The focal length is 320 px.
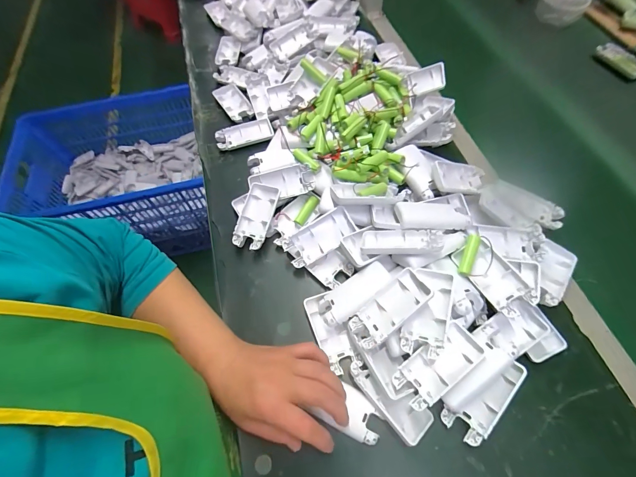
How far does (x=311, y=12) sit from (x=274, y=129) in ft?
0.984

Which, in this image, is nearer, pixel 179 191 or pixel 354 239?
pixel 354 239

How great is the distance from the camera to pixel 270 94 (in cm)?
54.6

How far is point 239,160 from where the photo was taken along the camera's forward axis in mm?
537

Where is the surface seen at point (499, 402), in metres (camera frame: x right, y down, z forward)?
(0.185, 0.168, 0.327)

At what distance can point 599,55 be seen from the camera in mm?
594

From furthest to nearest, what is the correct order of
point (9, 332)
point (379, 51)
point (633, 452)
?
point (379, 51) > point (633, 452) > point (9, 332)

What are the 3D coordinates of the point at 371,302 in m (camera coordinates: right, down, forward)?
(0.061, 0.073, 0.365)

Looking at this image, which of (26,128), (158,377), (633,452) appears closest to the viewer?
(158,377)

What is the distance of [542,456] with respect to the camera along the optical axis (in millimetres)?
324

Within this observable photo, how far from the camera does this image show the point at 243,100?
0.605 m

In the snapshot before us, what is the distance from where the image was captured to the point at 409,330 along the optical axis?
1.139 ft

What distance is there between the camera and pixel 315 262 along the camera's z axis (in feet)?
1.389

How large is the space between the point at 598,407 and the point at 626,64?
59.9 cm

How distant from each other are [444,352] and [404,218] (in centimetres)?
16.2

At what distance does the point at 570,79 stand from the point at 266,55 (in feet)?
1.962

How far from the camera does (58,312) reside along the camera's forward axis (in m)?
0.198

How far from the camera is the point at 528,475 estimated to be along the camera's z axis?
317 mm

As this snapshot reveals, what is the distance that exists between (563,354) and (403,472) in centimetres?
22.0

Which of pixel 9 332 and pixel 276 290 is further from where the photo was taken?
pixel 276 290

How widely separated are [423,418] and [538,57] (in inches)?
29.64

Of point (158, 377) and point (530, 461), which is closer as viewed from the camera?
point (158, 377)

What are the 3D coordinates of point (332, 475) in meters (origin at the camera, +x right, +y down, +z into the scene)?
(0.015, 0.246, 0.331)
